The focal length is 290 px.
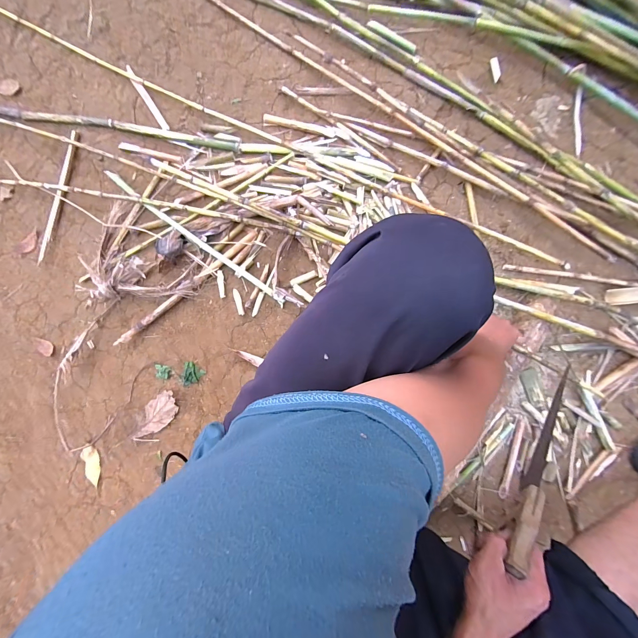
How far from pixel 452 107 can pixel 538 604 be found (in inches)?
35.30

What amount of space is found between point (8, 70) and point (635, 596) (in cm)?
181.4

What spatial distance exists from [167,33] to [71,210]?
53.9 cm

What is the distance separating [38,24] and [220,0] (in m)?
0.520

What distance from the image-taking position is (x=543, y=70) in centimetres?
67.4

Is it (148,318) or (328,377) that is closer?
(328,377)

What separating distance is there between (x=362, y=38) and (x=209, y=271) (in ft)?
2.296

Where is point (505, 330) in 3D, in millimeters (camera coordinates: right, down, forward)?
(335, 20, 521)

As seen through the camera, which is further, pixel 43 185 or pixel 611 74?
pixel 43 185

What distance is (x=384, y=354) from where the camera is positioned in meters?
0.204

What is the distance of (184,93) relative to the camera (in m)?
0.761

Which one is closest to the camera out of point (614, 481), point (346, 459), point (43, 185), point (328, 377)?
point (346, 459)

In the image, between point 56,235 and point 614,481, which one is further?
point 56,235

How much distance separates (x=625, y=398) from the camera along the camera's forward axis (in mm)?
631

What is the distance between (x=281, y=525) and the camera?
0.302 ft

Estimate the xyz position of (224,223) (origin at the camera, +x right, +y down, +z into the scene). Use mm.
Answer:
(-232, -233, 709)

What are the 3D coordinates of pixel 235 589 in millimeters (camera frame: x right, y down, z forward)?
(-22, 72, 77)

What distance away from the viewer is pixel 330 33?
2.360 feet

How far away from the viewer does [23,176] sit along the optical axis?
0.784 metres

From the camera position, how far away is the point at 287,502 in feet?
0.323

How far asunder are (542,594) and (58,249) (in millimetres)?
1159

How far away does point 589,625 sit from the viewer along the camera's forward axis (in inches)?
16.14

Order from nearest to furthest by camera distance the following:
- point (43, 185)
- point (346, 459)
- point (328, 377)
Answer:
1. point (346, 459)
2. point (328, 377)
3. point (43, 185)
